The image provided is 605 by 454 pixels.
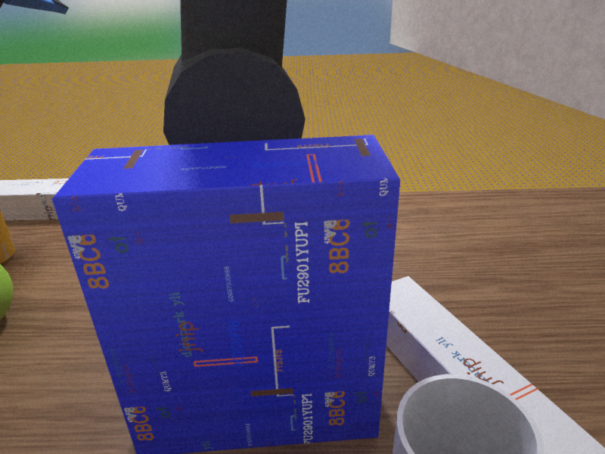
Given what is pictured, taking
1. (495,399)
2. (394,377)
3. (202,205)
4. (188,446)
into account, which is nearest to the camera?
(202,205)

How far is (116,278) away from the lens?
0.803ft

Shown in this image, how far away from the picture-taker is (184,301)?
0.256 meters

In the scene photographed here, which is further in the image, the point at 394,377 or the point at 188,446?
the point at 394,377

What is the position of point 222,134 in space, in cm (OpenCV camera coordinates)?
(-5.6, -6.6, 33.5)

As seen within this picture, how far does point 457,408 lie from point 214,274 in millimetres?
167

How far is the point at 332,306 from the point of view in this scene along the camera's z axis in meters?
0.265

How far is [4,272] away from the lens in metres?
0.430

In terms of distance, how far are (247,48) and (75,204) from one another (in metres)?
0.167

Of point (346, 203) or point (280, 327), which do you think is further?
point (280, 327)

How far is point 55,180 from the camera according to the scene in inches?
24.62

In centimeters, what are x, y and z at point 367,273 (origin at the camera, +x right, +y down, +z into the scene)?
(3.5, 2.5, 25.5)

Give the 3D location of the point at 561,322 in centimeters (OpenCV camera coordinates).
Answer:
(23.0, 8.5, 42.1)

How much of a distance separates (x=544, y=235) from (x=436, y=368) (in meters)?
0.290

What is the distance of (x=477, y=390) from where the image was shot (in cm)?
27.3

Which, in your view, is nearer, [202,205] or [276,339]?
[202,205]

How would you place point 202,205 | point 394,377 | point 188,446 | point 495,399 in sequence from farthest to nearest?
point 394,377 > point 188,446 > point 495,399 > point 202,205

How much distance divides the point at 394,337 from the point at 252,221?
0.204 metres

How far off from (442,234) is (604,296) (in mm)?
172

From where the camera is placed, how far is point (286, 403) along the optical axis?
0.993 feet

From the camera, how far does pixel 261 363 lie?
0.283 m

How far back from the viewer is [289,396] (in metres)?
0.299

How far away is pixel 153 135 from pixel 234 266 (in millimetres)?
2669
